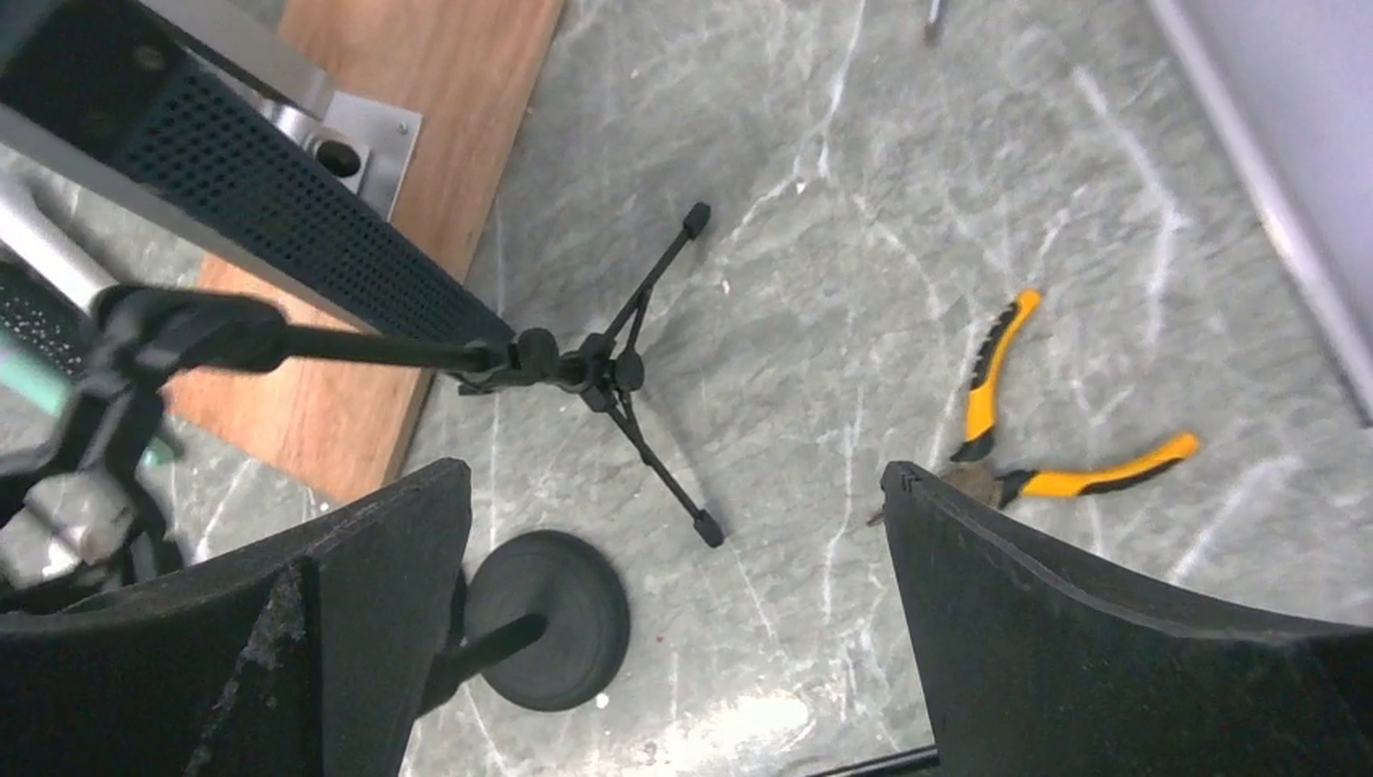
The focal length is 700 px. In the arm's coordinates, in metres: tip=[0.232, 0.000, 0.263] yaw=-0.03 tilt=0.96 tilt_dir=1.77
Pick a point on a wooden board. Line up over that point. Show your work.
Wooden board: at (441, 57)
Where the gripper would land: (836, 440)
Gap right in the image ~ -0.261 m
Gap up in the image ~ 0.259 m
Image right, in the arm's axes = (cos(yaw), sin(yaw)) = (cos(-0.03), sin(-0.03)) = (1.000, -0.030)
Image up, in the arm's axes = (-sin(yaw), cos(yaw)) = (0.030, 1.000)
Move = gap right * image right + gap up * image up = -0.261 * (1.000, -0.030) + 0.259 * (0.030, 1.000) = (-0.253, 0.267) m
Goal = tip + move = (0.232, 0.000) + (-0.253, 0.267) = (-0.021, 0.267) m
Distance to move = sqrt((-0.253)**2 + 0.267**2) = 0.368 m
Already lined up (within 0.02 m)? 0.368 >= 0.02, so no
